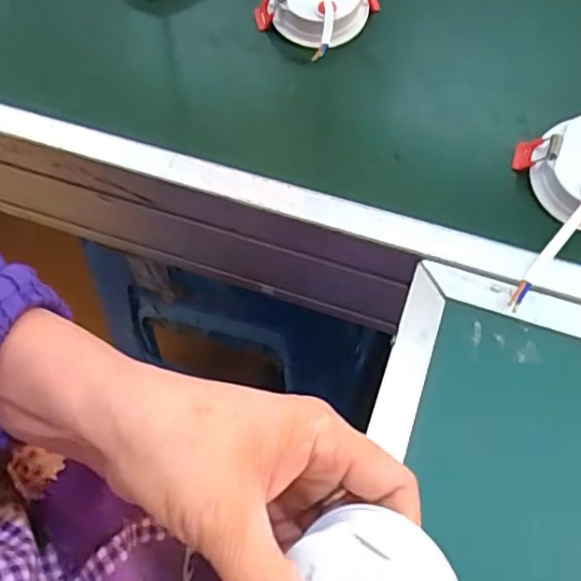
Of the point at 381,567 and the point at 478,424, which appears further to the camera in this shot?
the point at 478,424

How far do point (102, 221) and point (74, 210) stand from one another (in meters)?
0.022

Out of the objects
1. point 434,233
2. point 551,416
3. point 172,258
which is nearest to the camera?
point 551,416

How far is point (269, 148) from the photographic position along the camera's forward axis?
1.856 ft

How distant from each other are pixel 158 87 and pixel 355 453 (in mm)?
406

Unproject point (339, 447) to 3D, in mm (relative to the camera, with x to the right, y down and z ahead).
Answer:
(17, 56, 231)

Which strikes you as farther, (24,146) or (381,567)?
(24,146)

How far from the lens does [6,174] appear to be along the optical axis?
0.464 meters

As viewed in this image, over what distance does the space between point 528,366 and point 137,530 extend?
22.7 centimetres

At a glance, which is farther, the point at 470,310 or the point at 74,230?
the point at 74,230

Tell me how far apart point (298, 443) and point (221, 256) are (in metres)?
0.247

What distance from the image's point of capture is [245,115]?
528mm

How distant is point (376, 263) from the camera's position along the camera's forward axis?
1.261 feet

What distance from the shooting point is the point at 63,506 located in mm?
340

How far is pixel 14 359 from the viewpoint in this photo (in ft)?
0.825

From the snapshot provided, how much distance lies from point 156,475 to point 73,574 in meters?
0.160

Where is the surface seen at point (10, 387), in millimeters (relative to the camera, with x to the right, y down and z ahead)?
(-111, 38, 256)

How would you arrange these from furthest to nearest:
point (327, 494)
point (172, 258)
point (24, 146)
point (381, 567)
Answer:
point (172, 258) > point (24, 146) > point (327, 494) > point (381, 567)

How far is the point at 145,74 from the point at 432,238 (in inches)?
12.06

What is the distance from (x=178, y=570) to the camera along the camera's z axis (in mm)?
371

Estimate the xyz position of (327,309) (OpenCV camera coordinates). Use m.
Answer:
(0.028, 0.014, 0.479)

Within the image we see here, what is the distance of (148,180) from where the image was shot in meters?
0.394

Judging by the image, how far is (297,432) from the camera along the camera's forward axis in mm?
231
